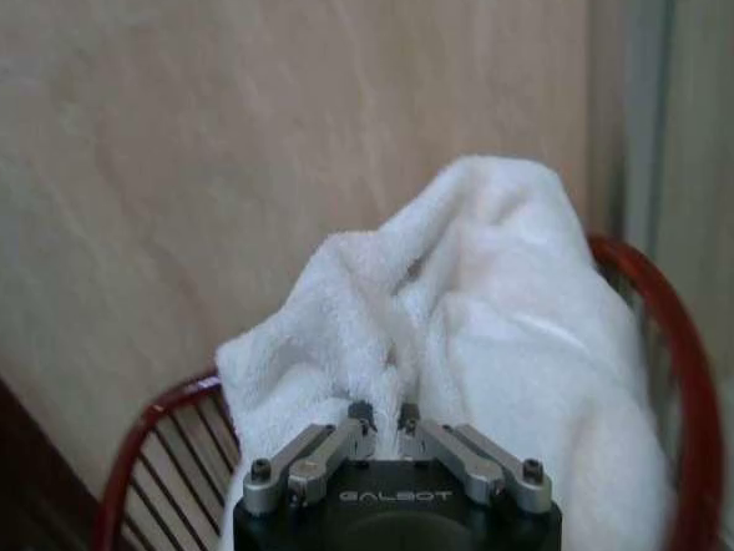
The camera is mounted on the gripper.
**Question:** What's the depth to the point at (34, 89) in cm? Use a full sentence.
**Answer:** From where the picture was taken, the point at (34, 89) is about 24.4 centimeters away.

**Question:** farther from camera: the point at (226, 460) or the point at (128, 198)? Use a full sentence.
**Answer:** Given the point at (226, 460) and the point at (128, 198), the farther one from the lens is the point at (226, 460).

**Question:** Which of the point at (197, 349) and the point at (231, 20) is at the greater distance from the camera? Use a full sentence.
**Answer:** Comparing how far the point at (197, 349) and the point at (231, 20) are from the camera, the farther is the point at (197, 349).

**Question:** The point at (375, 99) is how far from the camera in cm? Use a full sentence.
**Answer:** The camera sees the point at (375, 99) at a depth of 27.7 centimeters.

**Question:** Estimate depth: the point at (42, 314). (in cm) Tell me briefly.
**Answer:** The point at (42, 314) is at a depth of 29.7 centimeters.

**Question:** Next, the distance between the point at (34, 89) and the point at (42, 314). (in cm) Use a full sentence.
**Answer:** The Euclidean distance from the point at (34, 89) to the point at (42, 314) measures 12.6 centimeters.

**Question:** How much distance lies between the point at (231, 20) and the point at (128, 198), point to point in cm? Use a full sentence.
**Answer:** The distance from the point at (231, 20) to the point at (128, 198) is 11.6 centimeters.

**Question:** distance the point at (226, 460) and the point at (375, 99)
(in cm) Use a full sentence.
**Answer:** The distance from the point at (226, 460) to the point at (375, 99) is 26.6 centimeters.

